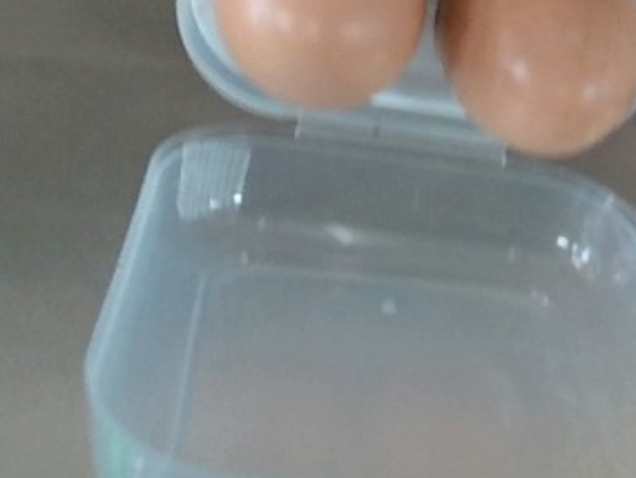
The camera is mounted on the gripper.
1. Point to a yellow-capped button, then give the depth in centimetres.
yellow-capped button not found
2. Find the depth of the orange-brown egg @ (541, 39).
around 16.6 cm
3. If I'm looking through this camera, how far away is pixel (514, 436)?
around 18.7 cm
